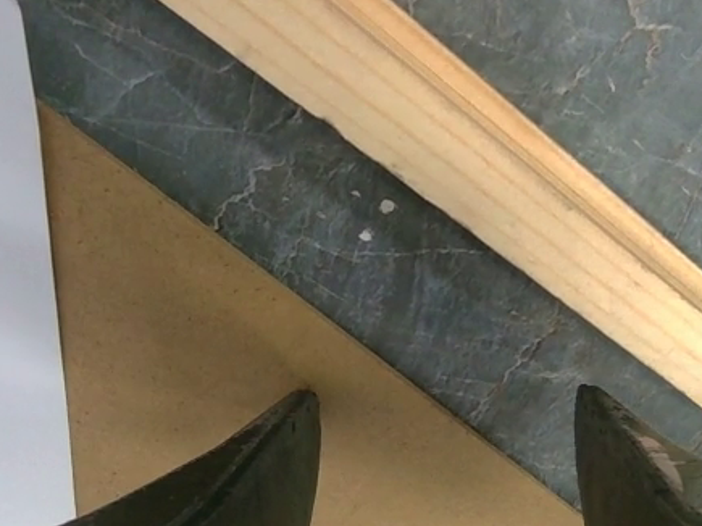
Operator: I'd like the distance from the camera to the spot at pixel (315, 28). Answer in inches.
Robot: 4.0 in
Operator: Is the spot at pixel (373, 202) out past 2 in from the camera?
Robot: yes
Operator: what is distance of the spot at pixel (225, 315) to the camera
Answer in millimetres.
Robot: 145 mm
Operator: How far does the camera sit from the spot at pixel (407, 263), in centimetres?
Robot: 14.2 cm
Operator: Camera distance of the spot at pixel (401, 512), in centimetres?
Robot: 16.8 cm
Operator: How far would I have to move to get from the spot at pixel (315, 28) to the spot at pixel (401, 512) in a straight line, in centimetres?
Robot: 11.6 cm
